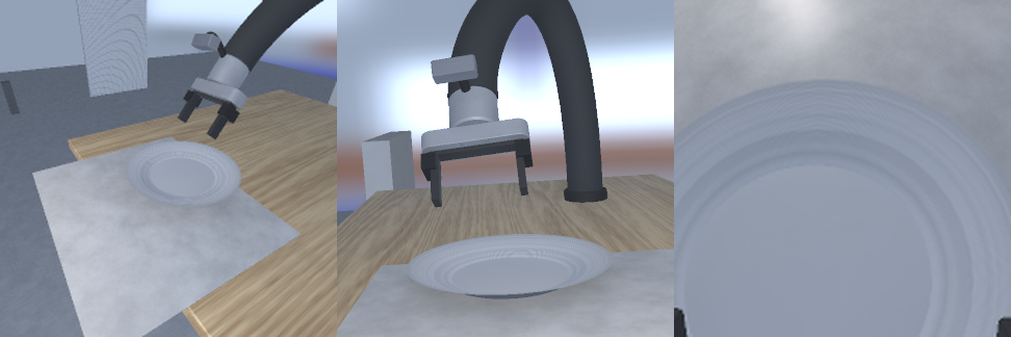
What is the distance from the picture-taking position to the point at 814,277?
0.246 metres

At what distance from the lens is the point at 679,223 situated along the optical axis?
27.0 centimetres

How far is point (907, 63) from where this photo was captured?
31.6cm

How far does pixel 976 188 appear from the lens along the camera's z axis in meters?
0.244

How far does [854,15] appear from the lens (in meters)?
0.347
